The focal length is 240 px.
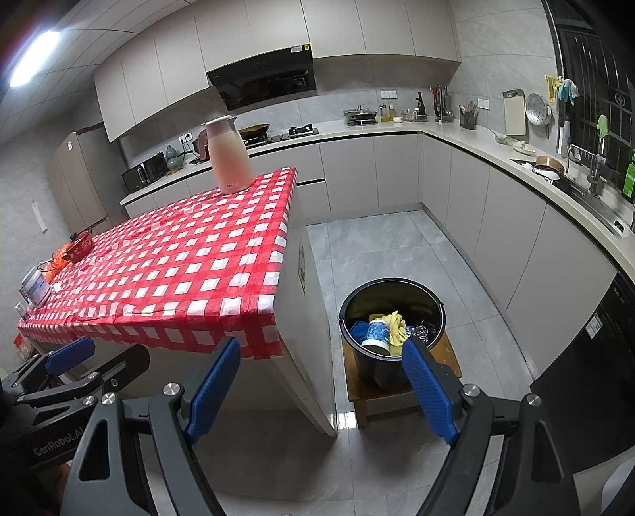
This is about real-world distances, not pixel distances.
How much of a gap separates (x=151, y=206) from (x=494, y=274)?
9.629ft

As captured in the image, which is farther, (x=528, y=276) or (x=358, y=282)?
(x=358, y=282)

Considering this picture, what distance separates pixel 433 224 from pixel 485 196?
2.879 ft

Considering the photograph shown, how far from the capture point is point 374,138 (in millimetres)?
1740

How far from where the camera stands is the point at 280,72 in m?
1.642

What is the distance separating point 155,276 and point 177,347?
0.608 feet

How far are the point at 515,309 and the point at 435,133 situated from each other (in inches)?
52.23

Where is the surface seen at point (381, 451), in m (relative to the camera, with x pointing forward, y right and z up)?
(0.812, 0.266, -0.756)

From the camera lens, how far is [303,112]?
202.9 centimetres

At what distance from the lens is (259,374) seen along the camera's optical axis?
797mm

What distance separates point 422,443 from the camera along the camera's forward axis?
791mm

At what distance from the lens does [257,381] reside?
840 millimetres

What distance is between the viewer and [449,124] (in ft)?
5.944

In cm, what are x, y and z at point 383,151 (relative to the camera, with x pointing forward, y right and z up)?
(181.7, 54.0, 101.9)

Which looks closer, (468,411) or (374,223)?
(468,411)

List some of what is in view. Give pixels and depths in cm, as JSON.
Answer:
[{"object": "low wooden stool", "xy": [401, 389], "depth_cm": 62.1}, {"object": "black bin", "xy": [391, 337], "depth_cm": 57.7}]

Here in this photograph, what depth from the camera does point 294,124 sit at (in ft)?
6.905

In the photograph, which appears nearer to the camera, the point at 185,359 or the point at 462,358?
the point at 185,359
